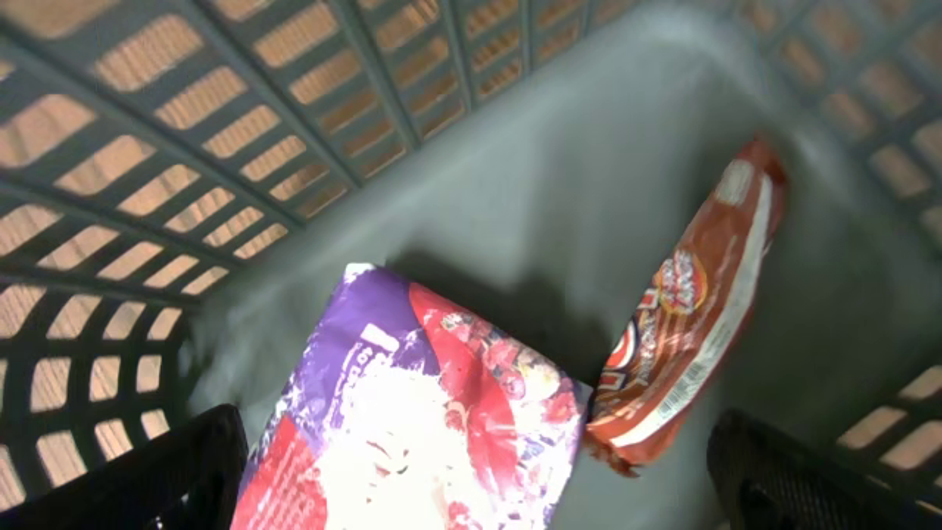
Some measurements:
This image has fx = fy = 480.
After trading the spots of the red packet at x=693, y=346 and the purple packet at x=412, y=420, which way would the red packet at x=693, y=346 have moved in the picture, left or right?
Answer: left
Were the basket at x=293, y=161 exchanged with an item placed at the very middle of the picture, in which direction, right or left, would the basket at x=293, y=161 be carried?
Answer: right
Which way would a fan aimed from the purple packet at x=412, y=420 at the red packet at x=693, y=346 push the air, left or right as seen by the camera?
Answer: right
Bucketing x into two bins where bin 0 is the right half, which does the part of the basket at x=293, y=161 fall in, column 1 or column 0?
Answer: column 1
